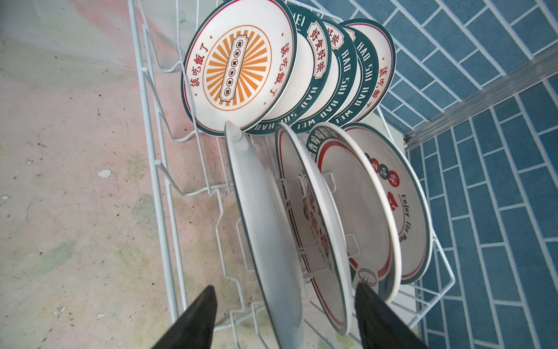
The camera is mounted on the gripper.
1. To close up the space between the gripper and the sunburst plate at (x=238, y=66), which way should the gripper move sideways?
Left.
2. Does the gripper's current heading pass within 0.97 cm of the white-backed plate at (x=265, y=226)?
No.
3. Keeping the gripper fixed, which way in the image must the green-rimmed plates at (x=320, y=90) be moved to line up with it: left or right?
Left.
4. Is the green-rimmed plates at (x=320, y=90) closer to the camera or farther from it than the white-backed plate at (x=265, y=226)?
Farther.
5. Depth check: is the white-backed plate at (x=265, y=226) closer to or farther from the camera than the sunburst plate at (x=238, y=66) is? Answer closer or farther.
Closer.
